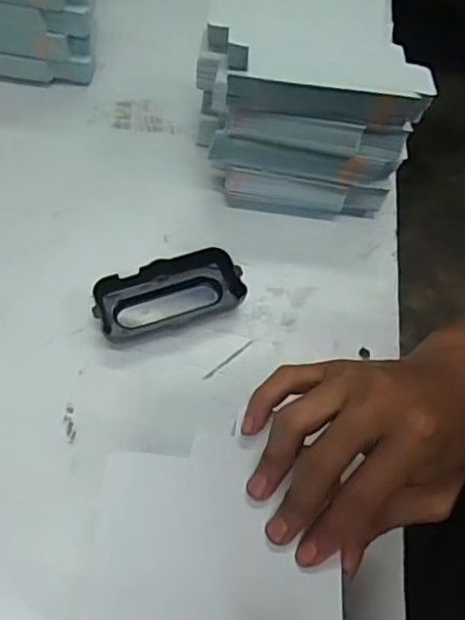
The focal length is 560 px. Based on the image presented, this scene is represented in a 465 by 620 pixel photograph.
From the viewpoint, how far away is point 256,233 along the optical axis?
0.477m

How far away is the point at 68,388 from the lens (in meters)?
0.394

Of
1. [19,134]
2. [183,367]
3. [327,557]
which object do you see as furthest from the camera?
[19,134]

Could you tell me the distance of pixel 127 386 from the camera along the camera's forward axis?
0.400 m

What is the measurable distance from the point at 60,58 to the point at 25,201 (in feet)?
0.468

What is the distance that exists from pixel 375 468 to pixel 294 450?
0.040m

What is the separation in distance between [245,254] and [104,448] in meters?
0.190

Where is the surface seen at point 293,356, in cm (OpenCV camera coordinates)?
(4.6, 3.6, 43.5)

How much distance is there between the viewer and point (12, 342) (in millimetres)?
409

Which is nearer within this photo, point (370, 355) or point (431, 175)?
point (370, 355)

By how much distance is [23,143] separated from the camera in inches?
19.42

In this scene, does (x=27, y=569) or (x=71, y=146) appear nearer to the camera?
(x=27, y=569)

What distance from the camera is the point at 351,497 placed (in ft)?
0.893

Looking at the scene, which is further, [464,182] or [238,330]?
[464,182]

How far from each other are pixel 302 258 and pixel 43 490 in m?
0.266

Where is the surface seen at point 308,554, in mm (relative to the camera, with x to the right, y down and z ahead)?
(38, 123, 284)

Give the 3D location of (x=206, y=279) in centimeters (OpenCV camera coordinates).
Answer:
(-2.1, -2.3, 43.1)

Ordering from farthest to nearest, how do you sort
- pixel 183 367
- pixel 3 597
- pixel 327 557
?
pixel 183 367 → pixel 3 597 → pixel 327 557

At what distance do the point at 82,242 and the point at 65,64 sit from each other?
0.180m

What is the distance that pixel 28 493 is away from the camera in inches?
14.13

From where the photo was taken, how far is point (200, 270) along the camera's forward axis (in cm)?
42.9

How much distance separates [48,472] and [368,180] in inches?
12.76

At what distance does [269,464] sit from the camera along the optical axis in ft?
0.954
